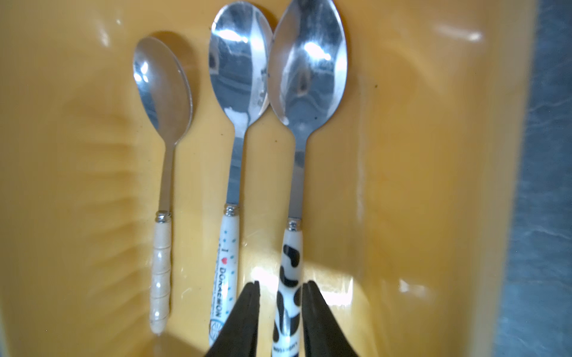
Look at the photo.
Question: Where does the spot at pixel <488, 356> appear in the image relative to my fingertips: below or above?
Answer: below

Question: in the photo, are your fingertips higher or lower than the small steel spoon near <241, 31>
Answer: lower

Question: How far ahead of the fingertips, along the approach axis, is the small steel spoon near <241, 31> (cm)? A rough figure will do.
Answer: 5 cm

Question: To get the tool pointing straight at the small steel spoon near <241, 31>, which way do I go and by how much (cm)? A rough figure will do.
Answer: 2 cm left, 10 cm up

